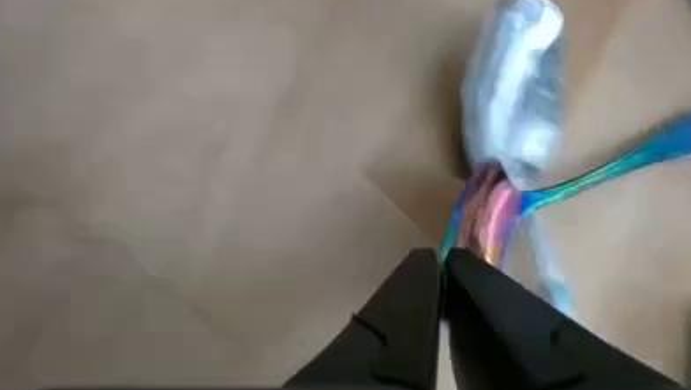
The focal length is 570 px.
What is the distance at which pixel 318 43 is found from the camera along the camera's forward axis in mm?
127

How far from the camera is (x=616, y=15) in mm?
190

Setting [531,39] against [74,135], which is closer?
[74,135]

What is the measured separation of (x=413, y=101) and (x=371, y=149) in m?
0.018

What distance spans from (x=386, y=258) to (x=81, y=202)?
66 millimetres

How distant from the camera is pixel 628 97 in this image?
0.626 ft

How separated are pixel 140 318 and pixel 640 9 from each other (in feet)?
0.640

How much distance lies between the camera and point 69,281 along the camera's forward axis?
9.9 cm

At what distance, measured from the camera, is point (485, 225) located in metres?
0.128

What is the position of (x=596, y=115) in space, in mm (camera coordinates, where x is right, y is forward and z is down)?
(83, 180, -26)

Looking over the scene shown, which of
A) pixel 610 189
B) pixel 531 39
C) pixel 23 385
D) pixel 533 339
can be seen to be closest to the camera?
pixel 533 339

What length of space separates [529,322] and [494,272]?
1.9 centimetres

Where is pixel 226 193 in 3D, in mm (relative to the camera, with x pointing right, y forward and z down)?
(-23, 115, 0)

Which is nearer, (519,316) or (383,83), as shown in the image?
(519,316)

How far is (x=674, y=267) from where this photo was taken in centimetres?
20.1

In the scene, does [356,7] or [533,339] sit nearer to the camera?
[533,339]

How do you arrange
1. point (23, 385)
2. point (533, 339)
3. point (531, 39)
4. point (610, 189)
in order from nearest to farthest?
point (533, 339) < point (23, 385) < point (531, 39) < point (610, 189)

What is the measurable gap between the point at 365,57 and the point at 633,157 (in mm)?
109

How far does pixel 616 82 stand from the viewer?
7.39 inches

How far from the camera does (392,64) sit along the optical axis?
0.452ft

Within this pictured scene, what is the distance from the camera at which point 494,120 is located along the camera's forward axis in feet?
0.438

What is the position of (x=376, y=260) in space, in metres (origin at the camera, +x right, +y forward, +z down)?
(0.007, 0.132, 0.015)

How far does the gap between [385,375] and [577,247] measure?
130 millimetres
